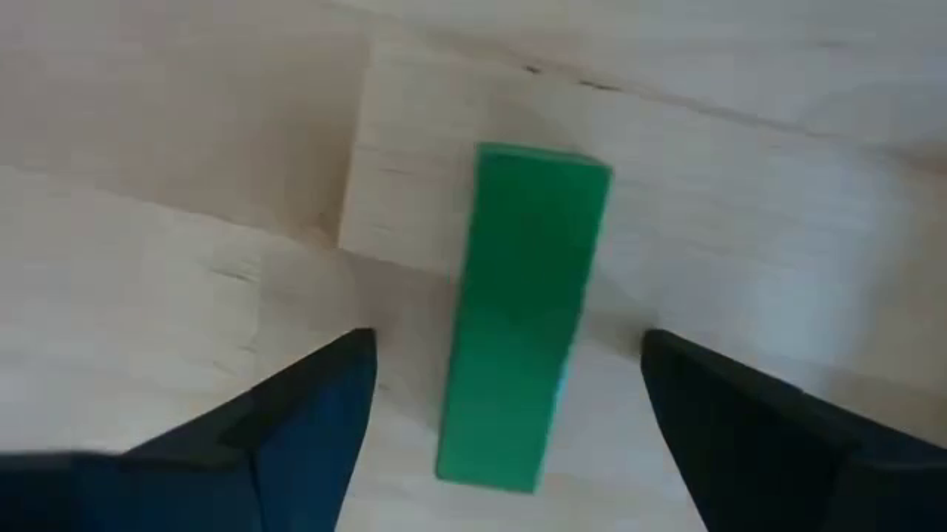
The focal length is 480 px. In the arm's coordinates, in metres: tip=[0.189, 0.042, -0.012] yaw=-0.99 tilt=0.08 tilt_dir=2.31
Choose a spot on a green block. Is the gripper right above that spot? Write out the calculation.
Green block: pixel (521, 309)
Spot straight below the gripper: (517, 342)
Error right in the picture ≈ 0.000 m
Error up in the picture ≈ 0.017 m
Picture right, in the arm's axes = (cos(yaw), sin(yaw)) = (cos(-0.99), sin(-0.99)) = (0.549, -0.836)
Picture up, in the arm's axes = (-sin(yaw), cos(yaw)) = (0.836, 0.549)
Move = error right * picture right + error up * picture up = 0.000 * (0.549, -0.836) + 0.017 * (0.836, 0.549) = (0.014, 0.009) m
New position = tip + move = (0.189, 0.042) + (0.014, 0.009) = (0.203, 0.051) m
Length of the move = sqrt(0.014^2 + 0.009^2) = 0.017 m
Lined up (within 0.02 m)? 0.017 < 0.02, so yes
